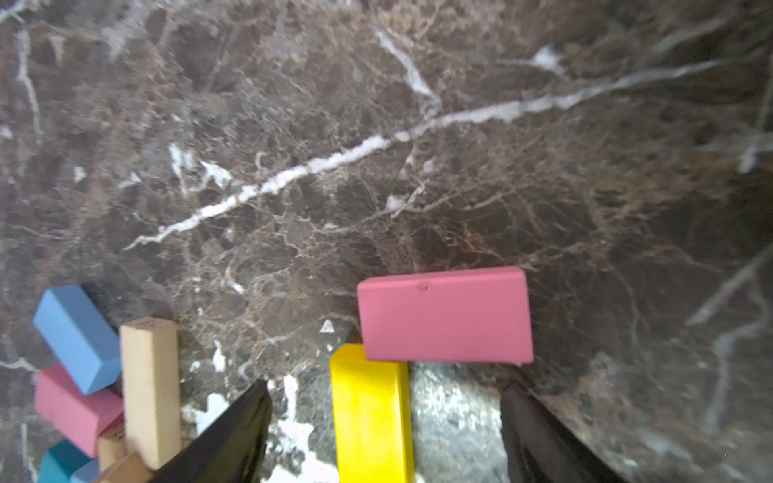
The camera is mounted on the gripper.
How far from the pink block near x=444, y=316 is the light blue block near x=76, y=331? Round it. 8 inches
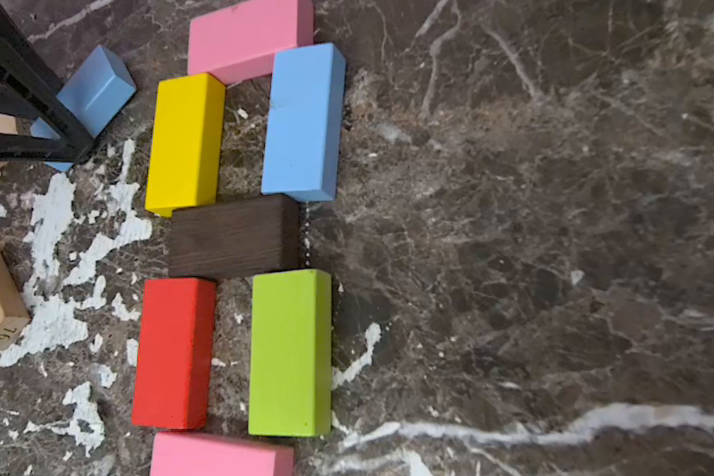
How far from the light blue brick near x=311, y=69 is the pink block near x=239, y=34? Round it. 2 inches
